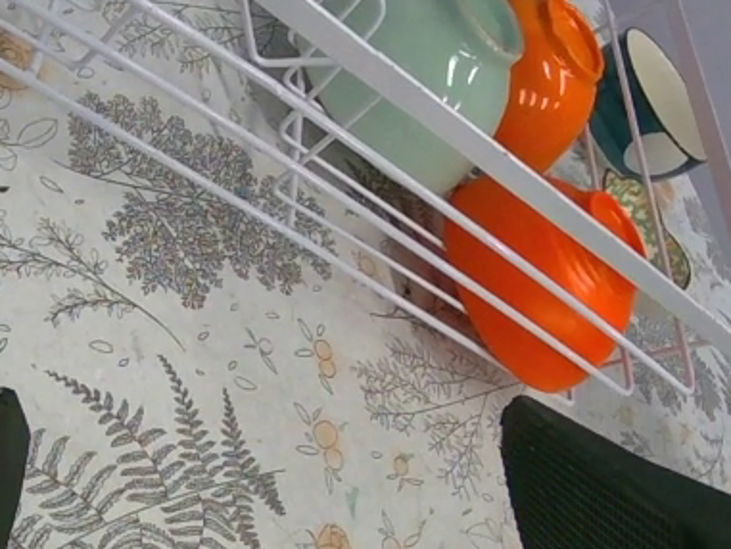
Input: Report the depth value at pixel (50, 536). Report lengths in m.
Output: Approximately 0.223 meters.
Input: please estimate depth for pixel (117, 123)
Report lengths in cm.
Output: Roughly 30.6 centimeters.
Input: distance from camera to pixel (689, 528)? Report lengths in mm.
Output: It's roughly 88 millimeters from the lens.
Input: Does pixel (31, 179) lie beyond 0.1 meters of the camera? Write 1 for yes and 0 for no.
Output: 1
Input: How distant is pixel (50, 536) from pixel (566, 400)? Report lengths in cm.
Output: My estimate is 31.9 centimeters.
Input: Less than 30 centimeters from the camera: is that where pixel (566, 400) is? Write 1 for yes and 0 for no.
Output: 0
